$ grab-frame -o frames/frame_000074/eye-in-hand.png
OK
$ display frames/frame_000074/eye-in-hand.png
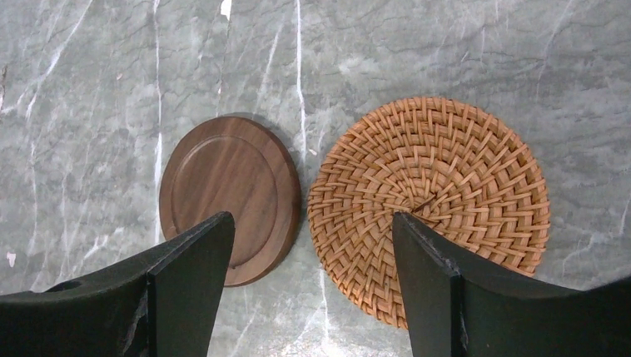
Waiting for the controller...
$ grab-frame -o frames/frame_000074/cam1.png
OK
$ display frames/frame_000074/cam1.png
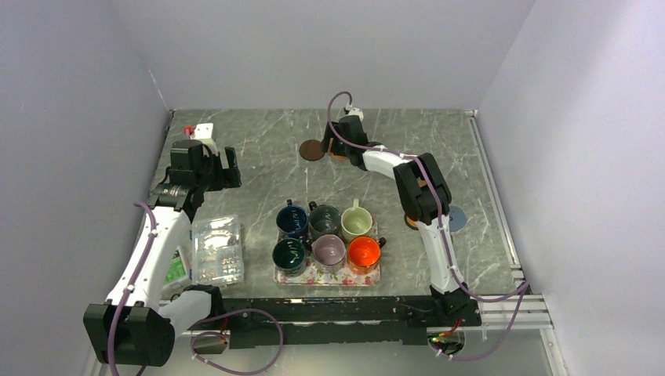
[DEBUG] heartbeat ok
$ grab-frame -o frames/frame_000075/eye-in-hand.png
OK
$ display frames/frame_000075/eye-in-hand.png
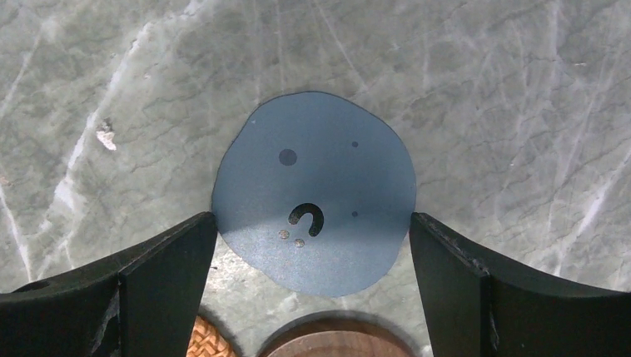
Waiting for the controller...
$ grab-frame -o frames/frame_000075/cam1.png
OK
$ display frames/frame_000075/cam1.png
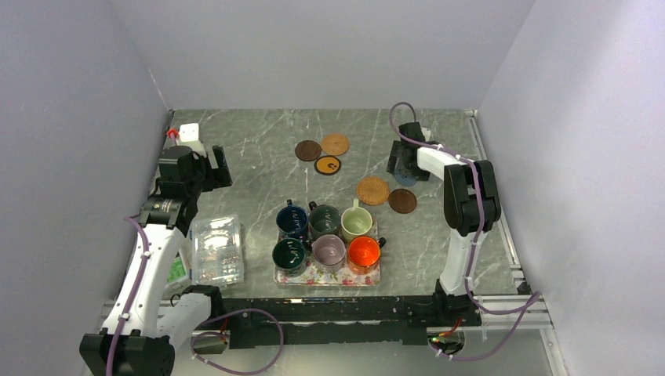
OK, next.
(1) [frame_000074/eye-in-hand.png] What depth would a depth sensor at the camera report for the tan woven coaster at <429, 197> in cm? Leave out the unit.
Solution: 14.7
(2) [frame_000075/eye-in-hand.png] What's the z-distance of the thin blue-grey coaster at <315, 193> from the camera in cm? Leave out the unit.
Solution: 14.7
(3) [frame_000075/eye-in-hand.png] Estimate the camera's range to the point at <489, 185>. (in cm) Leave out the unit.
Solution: 14.8
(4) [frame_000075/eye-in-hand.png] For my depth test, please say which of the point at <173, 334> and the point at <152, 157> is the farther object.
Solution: point at <152, 157>
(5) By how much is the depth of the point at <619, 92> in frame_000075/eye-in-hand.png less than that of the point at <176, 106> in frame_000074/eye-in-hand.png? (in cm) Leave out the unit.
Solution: 8.4
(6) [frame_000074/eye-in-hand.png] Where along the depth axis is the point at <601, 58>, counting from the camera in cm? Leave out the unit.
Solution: 13.1
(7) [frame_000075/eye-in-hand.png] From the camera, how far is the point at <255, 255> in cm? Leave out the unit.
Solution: 15.8
